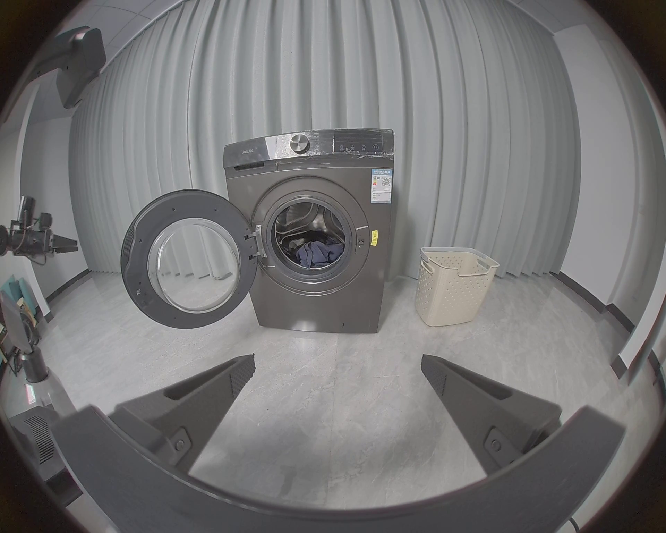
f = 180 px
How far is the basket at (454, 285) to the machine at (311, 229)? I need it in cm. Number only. 74
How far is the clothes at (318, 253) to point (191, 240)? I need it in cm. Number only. 119
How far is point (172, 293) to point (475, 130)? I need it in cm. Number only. 250
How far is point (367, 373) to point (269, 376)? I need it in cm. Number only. 40
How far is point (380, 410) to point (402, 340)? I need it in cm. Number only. 36
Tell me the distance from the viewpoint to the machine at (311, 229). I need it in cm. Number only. 91
